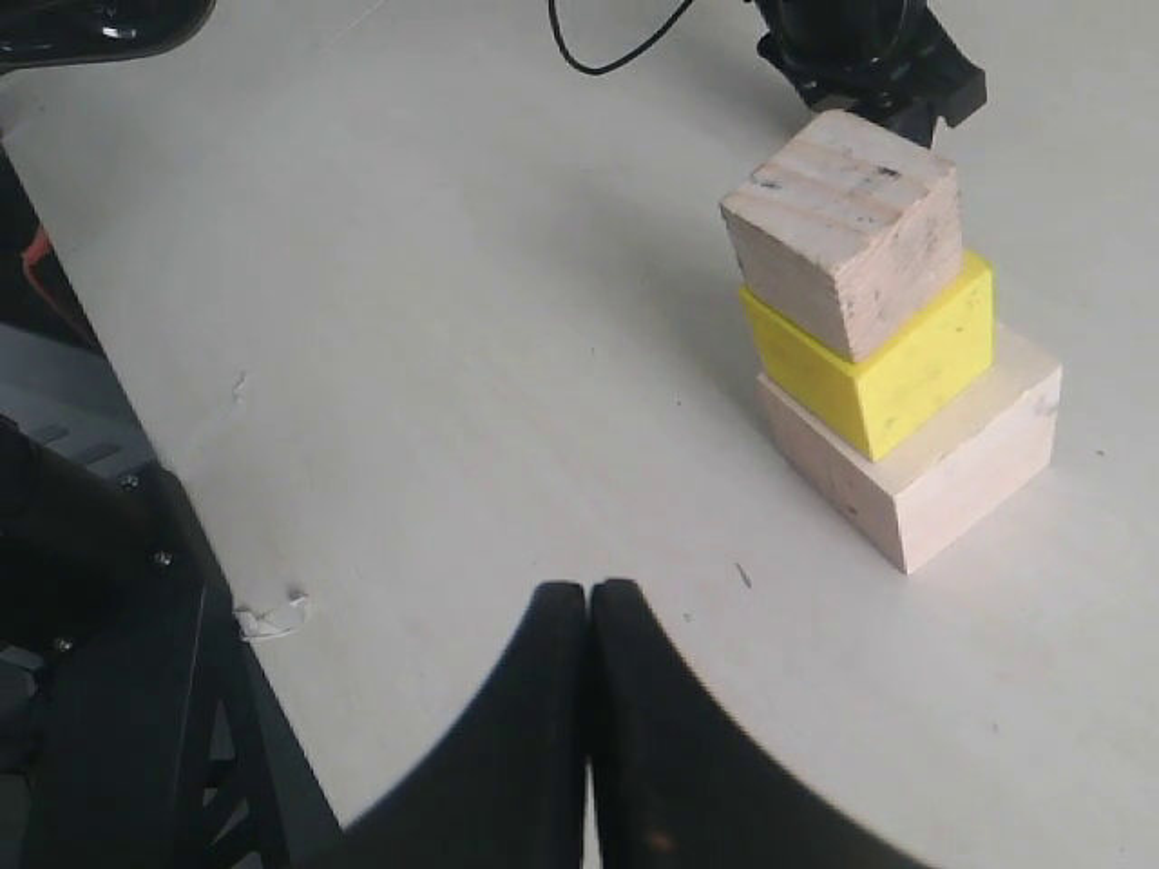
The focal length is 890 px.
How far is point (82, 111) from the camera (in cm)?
94.3
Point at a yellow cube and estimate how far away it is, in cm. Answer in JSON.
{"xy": [875, 399], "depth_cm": 30.7}
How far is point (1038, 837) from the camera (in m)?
0.327
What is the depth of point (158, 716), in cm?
48.7
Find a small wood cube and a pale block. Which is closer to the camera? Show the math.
Small wood cube: pixel (846, 225), depth ≈ 26.5 cm
Pale block: pixel (915, 498), depth ≈ 34.0 cm
Depths: 26.5 < 34.0
Closer to the camera: small wood cube
